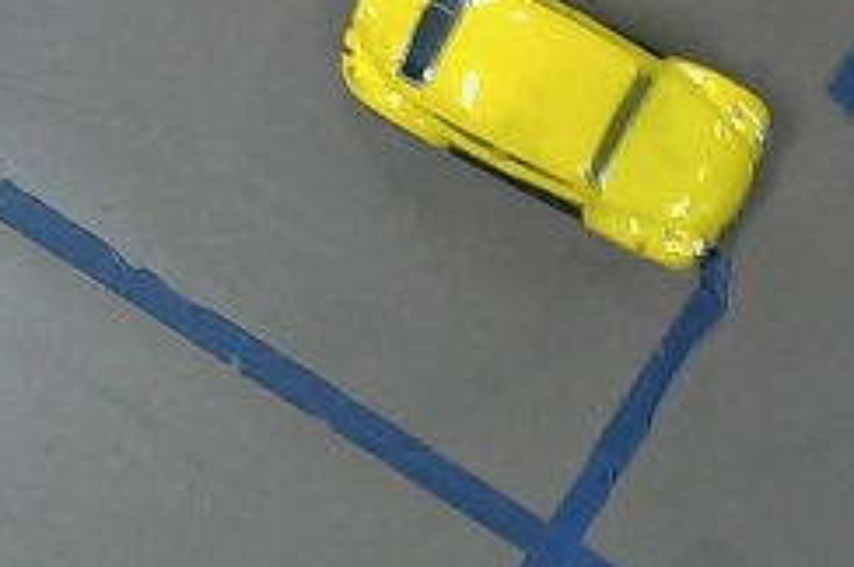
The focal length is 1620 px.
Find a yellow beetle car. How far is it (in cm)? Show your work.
Location: (484, 68)
Edge pixels: (359, 3), (744, 196)
Size in pixels = sqrt((744 - 359)^2 + (196 - 3)^2) = 431 px
Physical size: about 10.6 cm
Depth = focal length * physical size / size in pixels = 1620 * 10.6 / 431 = 39.8 cm
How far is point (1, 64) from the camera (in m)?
0.425
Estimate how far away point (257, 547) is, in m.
0.435
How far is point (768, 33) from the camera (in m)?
0.414
